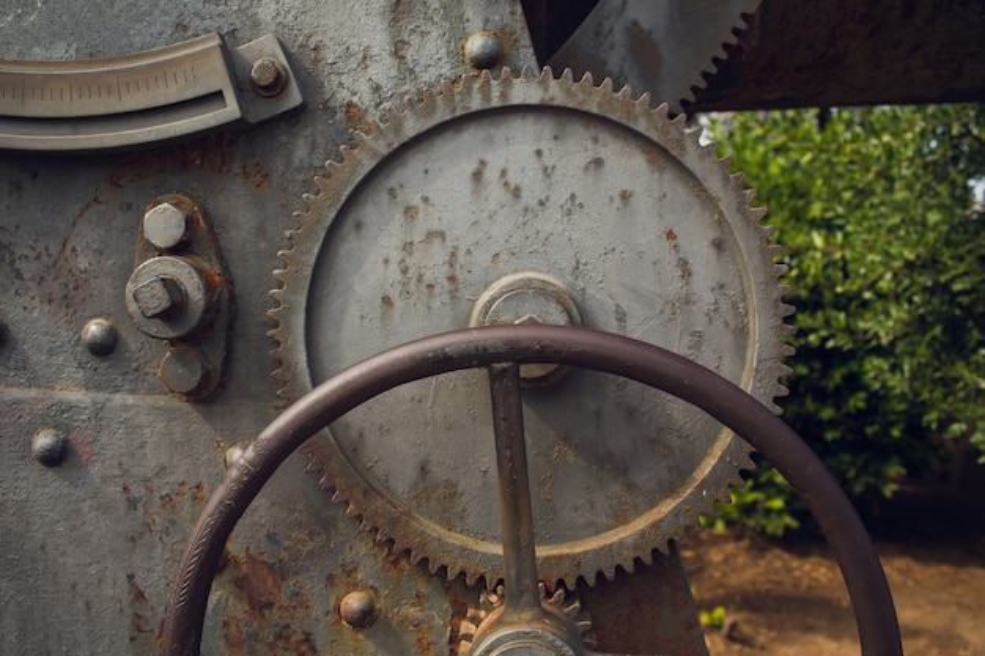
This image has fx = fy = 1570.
Q1. How long is the vertical metal bar at pixel (515, 491) in actual size?
A1. 14 centimeters

Q2. How wide is the central hub nut at pixel (527, 310) from the gripper's point of view?
A2. 7 centimeters

Q3. Width of the large metal gear at pixel (592, 255) please.
A3. 32 centimeters

Q4. How much jaw opening does the large hex nut at pixel (169, 298) require?
A4. 5 centimeters

Q5. Determine whether the vertical metal bar at pixel (515, 491) is wider than 3 centimeters. Reply YES or NO.
A5. NO

Q6. Camera-to-vertical metal bar at pixel (515, 491) range?
A6. 90 centimeters

